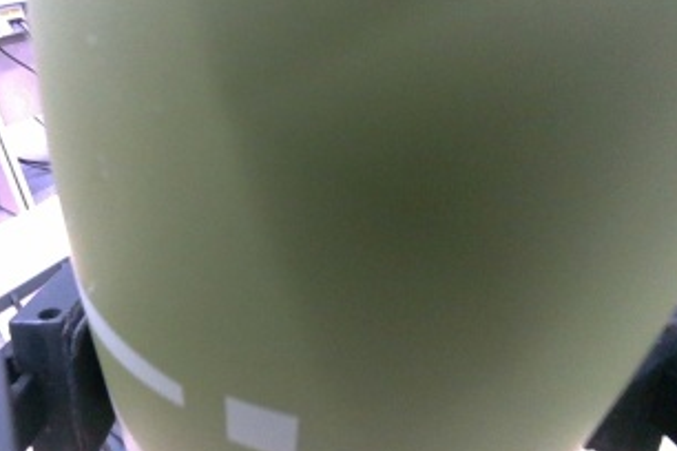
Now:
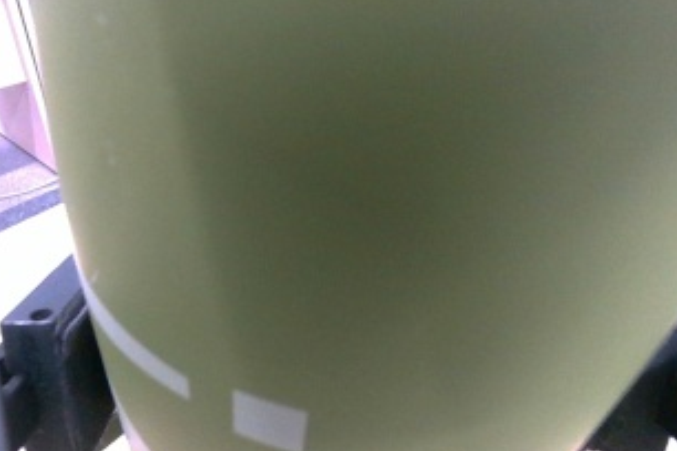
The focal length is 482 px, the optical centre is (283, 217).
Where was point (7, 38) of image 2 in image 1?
out of view
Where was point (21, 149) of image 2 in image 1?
out of view
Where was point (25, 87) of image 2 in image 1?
out of view
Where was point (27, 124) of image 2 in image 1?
out of view
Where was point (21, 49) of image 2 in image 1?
out of view
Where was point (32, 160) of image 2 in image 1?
out of view
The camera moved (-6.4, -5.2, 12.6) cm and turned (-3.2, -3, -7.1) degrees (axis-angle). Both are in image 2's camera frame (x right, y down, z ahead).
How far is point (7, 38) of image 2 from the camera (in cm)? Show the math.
Same point in image 1: out of view, so can't triangulate
Depth by eye ≈ 129.2 cm
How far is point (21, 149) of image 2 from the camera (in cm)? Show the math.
Same point in image 1: out of view, so can't triangulate
Depth by eye ≈ 170.3 cm
